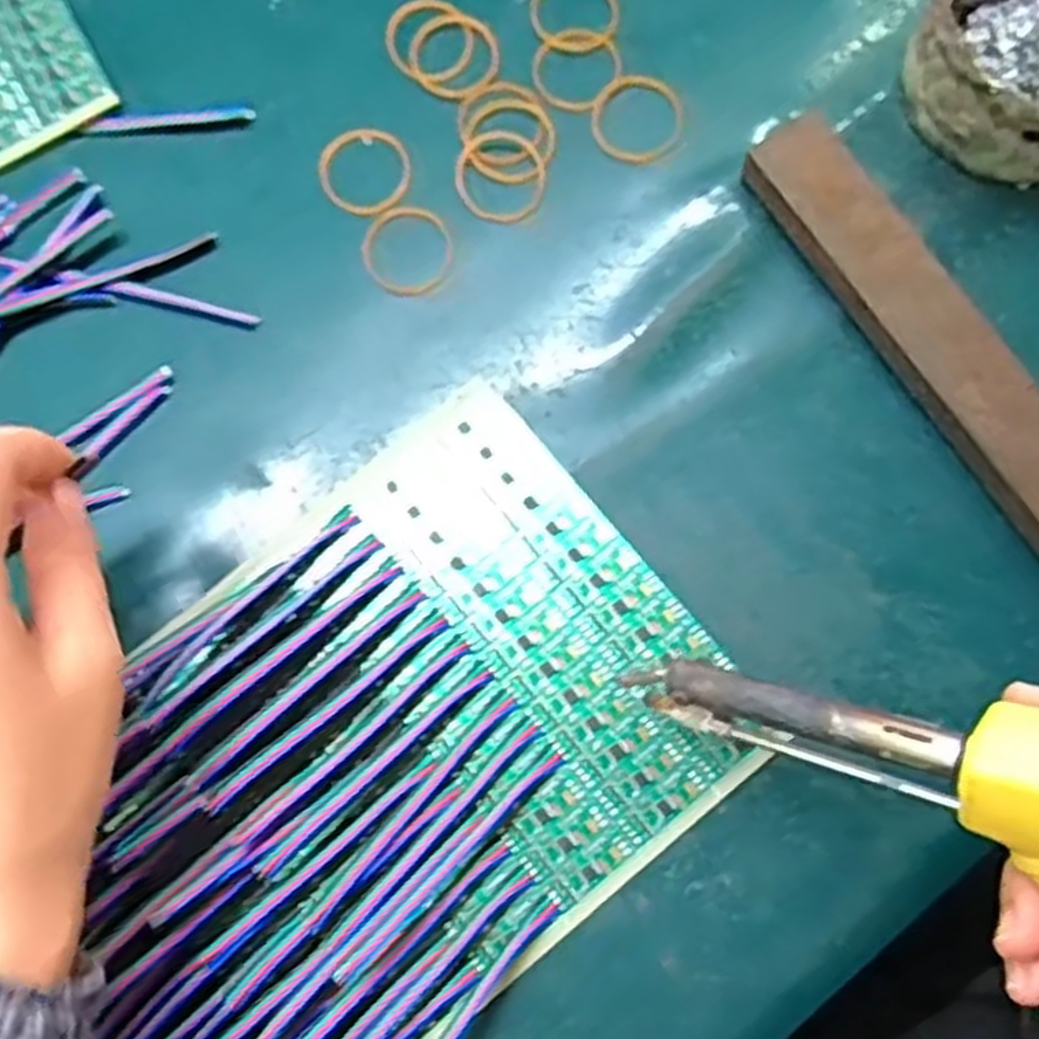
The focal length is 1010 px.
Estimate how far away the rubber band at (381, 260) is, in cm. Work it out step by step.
Opposite edges: (406, 203), (406, 299)
Physical size ≈ 3.5 cm
Size in pixels = 299 - 203 = 96 px
Depth = focal length * physical size / size in pixels = 1010 * 3.5 / 96 = 36.8 cm
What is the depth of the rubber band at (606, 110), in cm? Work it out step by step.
Opposite edges: (588, 119), (684, 119)
Physical size ≈ 3.5 cm
Size in pixels = 684 - 588 = 96 px
Depth = focal length * physical size / size in pixels = 1010 * 3.5 / 96 = 36.8 cm
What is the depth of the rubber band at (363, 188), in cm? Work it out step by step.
Opposite edges: (317, 173), (413, 173)
Physical size ≈ 3.5 cm
Size in pixels = 413 - 317 = 96 px
Depth = focal length * physical size / size in pixels = 1010 * 3.5 / 96 = 36.8 cm
